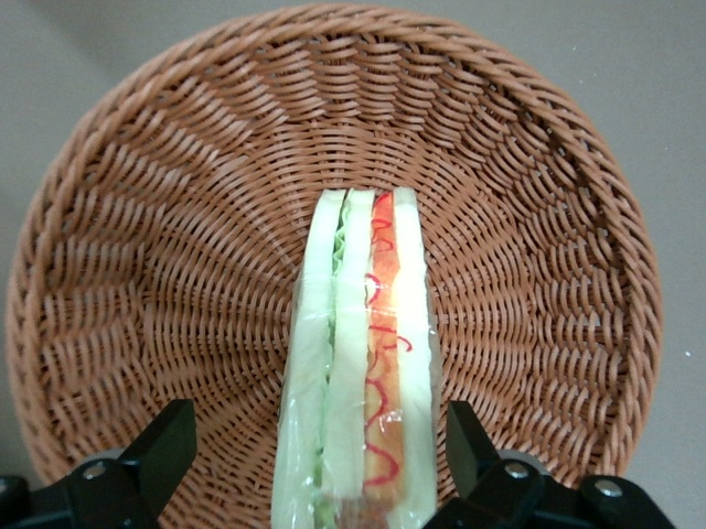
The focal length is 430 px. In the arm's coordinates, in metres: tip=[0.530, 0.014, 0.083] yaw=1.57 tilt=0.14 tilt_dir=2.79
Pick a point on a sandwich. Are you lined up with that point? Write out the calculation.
Sandwich: pixel (364, 364)
Where the gripper would land: (324, 407)
Error right in the image ≈ 0.015 m
Error up in the image ≈ 0.020 m
Image right, in the arm's axes = (cos(yaw), sin(yaw)) = (cos(1.57), sin(1.57)) = (0.001, 1.000)
Image up, in the arm's axes = (-sin(yaw), cos(yaw)) = (-1.000, 0.001)
Move = error right × image right + error up × image up = 0.015 × (0.001, 1.000) + 0.020 × (-1.000, 0.001) = (-0.020, 0.015) m
New position = tip + move = (0.530, 0.014) + (-0.020, 0.015) = (0.510, 0.029) m
Length of the move = √((-0.020)² + 0.015²) = 0.025 m
Lined up (within 0.02 m)? 0.025 ≥ 0.02, so no
